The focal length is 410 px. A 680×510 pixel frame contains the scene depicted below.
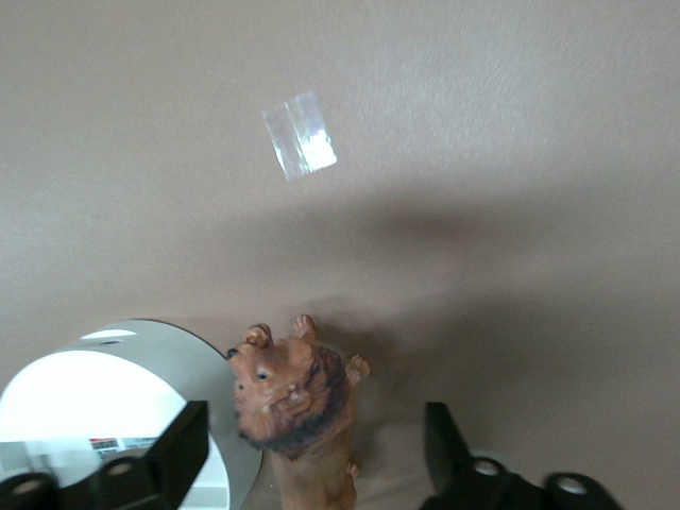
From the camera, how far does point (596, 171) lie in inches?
5.95

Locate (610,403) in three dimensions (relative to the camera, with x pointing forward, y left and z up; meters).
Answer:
(0.168, -0.110, -0.059)

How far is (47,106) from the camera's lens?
0.189m

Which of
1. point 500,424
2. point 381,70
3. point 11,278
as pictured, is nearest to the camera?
point 381,70

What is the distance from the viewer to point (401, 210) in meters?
0.168

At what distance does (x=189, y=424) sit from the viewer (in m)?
0.134

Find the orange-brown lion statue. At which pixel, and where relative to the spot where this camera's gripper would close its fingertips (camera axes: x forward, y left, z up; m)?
(298, 409), offset (-0.045, 0.003, 0.019)

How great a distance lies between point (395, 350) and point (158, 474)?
10.3cm

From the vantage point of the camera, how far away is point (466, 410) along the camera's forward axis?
0.596ft

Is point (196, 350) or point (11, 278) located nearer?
point (196, 350)

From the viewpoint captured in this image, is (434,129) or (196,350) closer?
(434,129)

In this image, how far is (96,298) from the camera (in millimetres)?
207

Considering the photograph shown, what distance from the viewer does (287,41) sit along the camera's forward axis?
16.2 cm

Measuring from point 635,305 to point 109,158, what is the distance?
9.15 inches

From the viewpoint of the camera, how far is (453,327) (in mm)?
175

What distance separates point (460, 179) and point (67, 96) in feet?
0.586

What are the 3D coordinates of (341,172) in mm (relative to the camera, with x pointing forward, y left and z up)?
(169, 1, 36)

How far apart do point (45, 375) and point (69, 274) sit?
0.052 metres
